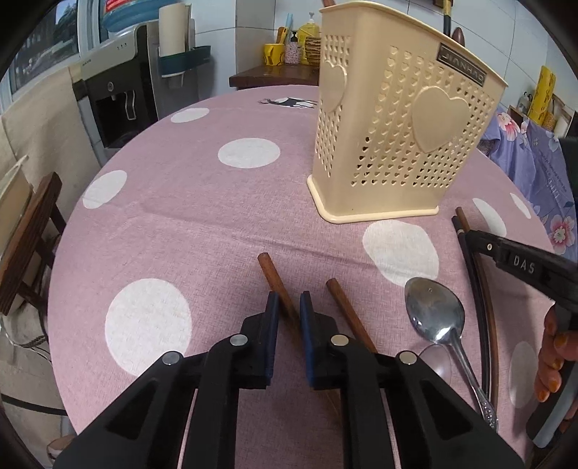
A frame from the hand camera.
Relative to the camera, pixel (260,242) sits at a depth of 6 inches.
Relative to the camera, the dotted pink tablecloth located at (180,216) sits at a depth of 7 inches.
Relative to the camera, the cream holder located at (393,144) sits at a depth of 5 inches.
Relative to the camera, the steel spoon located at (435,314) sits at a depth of 5 inches.
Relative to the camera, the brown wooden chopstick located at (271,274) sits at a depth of 5 inches.
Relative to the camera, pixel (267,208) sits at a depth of 7 inches.
